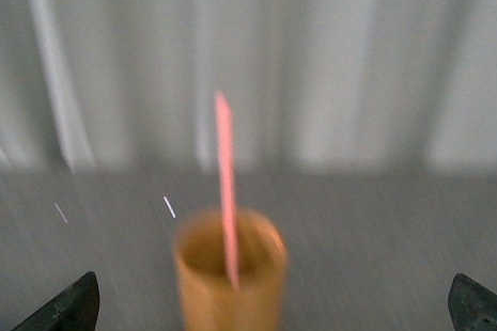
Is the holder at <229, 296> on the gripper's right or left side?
Should be left.
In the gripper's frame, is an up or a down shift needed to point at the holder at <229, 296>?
It's down in the gripper's frame.
